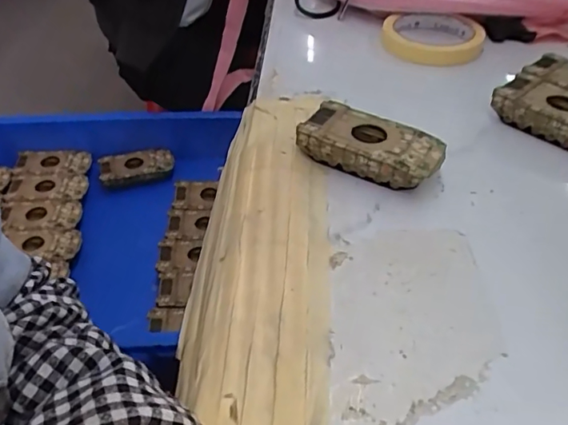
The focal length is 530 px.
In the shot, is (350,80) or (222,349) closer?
(222,349)

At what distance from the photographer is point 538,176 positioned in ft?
1.235

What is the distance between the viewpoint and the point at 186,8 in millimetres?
927

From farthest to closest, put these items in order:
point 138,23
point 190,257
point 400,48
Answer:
point 138,23
point 190,257
point 400,48

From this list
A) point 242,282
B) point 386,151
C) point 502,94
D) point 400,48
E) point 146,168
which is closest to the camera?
point 242,282

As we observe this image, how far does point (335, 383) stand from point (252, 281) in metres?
0.071

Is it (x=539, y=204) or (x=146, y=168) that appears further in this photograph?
(x=146, y=168)

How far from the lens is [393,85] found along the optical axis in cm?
58.3

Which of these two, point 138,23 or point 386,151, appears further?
point 138,23

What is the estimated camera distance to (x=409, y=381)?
254mm

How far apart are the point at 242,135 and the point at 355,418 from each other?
0.807 feet

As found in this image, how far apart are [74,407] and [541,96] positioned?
390 mm

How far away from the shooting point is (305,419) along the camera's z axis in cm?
23.9

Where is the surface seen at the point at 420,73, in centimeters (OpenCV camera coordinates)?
(13.7, -13.9, 53.5)

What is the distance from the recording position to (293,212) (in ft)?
1.094

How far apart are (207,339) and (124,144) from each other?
0.544m

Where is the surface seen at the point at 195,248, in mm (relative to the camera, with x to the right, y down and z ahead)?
(-103, 41, 620)

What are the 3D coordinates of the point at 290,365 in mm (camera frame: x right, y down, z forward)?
(3, 74, 257)

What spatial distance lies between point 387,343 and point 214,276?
4.04 inches

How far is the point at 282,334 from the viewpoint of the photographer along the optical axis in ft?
0.871

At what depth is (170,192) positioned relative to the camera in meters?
0.689

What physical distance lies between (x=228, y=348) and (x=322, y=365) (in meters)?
0.047

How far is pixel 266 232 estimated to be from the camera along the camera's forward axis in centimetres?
32.1
